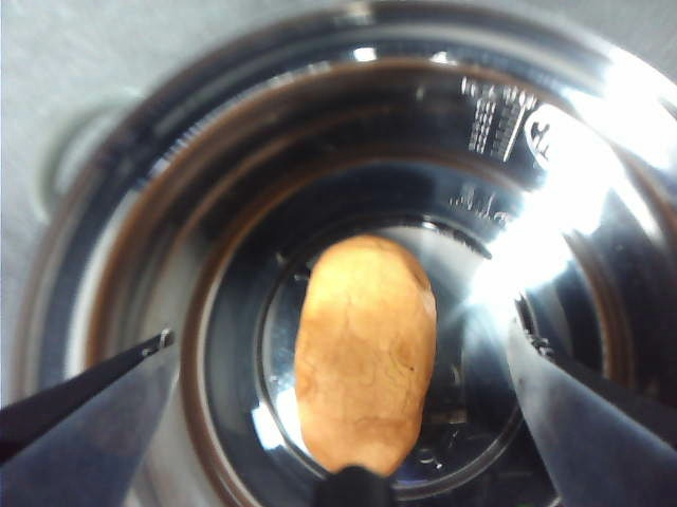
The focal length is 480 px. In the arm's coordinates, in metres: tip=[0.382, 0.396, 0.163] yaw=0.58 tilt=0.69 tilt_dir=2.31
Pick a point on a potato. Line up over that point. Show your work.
Potato: pixel (365, 342)
Spot straight below the gripper: (358, 355)
Offset right in the image ≈ 0.003 m
Offset up in the image ≈ 0.004 m
Image right, in the arm's axes = (cos(yaw), sin(yaw)) = (cos(0.58), sin(0.58)) = (0.836, 0.548)
Image up, in the arm's axes = (-sin(yaw), cos(yaw)) = (-0.548, 0.836)
Move = offset right · image right + offset up · image up = 0.003 · (0.836, 0.548) + 0.004 · (-0.548, 0.836) = (0.000, 0.005) m
Goal = tip + move = (0.382, 0.396) + (0.000, 0.005) = (0.382, 0.401) m
Length of the move = √(0.000² + 0.005²) = 0.005 m
Lined up already (within 0.02 m)? 0.005 < 0.02, so yes
